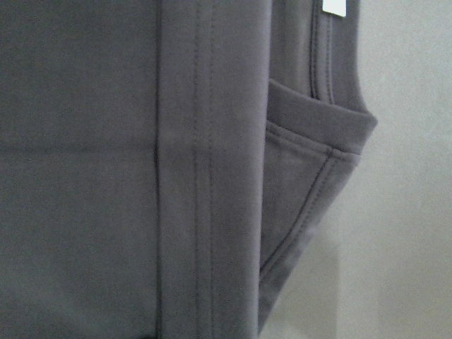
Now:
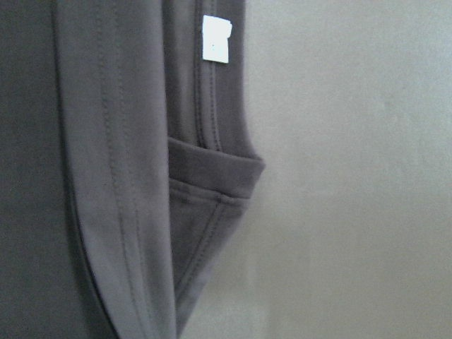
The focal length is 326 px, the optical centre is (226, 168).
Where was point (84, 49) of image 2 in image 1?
out of view
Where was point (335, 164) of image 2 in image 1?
out of view
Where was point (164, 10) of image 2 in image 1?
out of view
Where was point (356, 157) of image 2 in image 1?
out of view
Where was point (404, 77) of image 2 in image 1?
out of view
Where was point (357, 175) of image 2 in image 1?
out of view
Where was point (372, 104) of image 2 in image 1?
out of view
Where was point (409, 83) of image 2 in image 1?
out of view
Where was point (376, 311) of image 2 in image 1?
out of view
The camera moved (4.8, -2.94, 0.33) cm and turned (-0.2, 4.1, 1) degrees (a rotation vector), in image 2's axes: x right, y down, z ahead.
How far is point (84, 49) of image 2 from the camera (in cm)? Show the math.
Match in image 1: out of view, so can't triangulate
Estimated depth ≈ 13.0 cm
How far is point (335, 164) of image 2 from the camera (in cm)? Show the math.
Match in image 1: out of view, so can't triangulate
Estimated depth ≈ 16.9 cm
